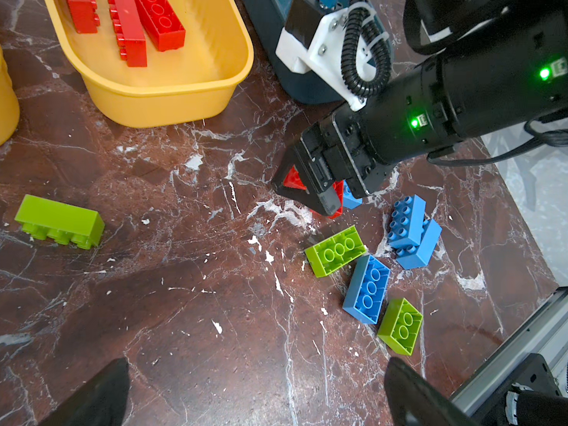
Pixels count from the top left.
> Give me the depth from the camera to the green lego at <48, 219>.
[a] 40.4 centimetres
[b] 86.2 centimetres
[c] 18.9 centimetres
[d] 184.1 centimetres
[c] 18.9 centimetres
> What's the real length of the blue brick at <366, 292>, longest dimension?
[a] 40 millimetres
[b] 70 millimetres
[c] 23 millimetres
[b] 70 millimetres
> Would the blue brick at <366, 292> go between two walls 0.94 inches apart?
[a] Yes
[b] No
[b] No
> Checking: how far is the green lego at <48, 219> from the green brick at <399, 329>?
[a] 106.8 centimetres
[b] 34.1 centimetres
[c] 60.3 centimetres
[b] 34.1 centimetres
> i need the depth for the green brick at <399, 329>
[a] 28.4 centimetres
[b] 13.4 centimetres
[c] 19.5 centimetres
[a] 28.4 centimetres
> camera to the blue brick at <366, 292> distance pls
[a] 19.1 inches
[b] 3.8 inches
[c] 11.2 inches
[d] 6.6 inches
[c] 11.2 inches
